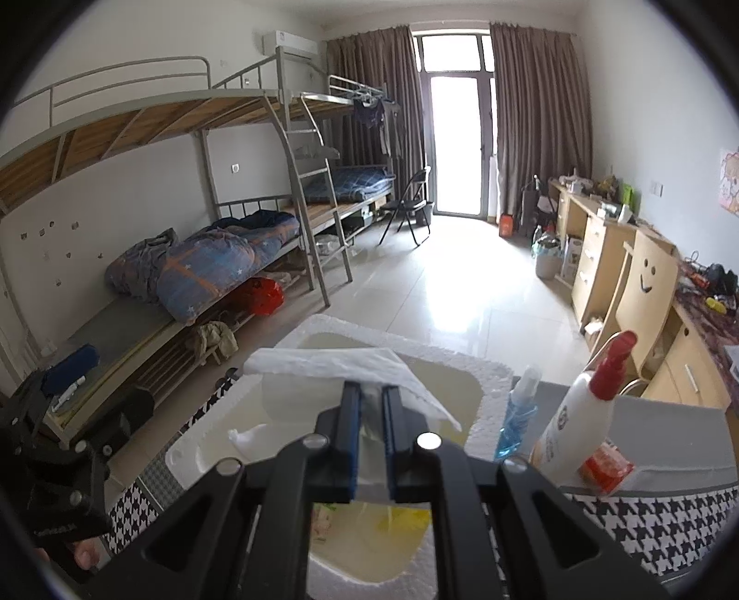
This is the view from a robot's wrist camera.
| distance the point at (408, 241) to the point at (186, 215) (feet) | 6.9 |
| blue spray bottle pixel | (517, 415) |
